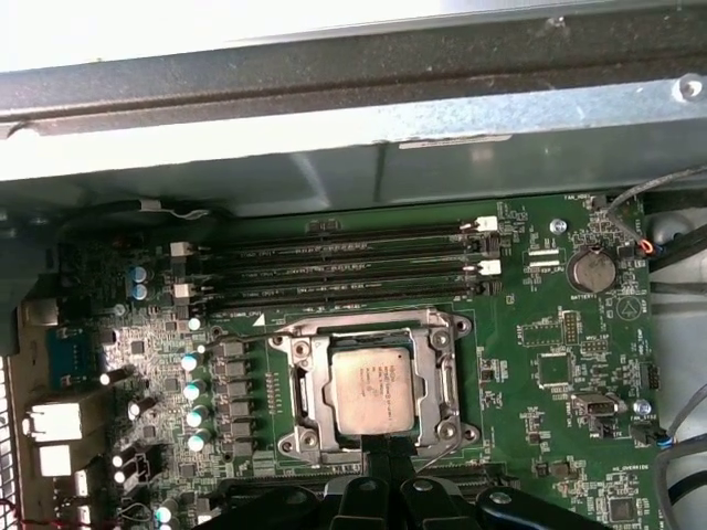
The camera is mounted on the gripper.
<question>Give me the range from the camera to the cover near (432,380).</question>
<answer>21.6 cm</answer>
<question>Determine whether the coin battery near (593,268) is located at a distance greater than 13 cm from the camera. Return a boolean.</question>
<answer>True</answer>
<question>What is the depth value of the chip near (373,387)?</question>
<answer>21.5 cm</answer>
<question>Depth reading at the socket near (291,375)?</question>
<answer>21.8 cm</answer>
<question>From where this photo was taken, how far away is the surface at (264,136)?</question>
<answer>7.5 cm</answer>
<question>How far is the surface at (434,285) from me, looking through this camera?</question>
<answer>22.0 cm</answer>
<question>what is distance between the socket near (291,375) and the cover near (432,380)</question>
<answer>7.0 cm</answer>
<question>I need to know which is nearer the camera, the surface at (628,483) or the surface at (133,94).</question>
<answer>The surface at (133,94)</answer>
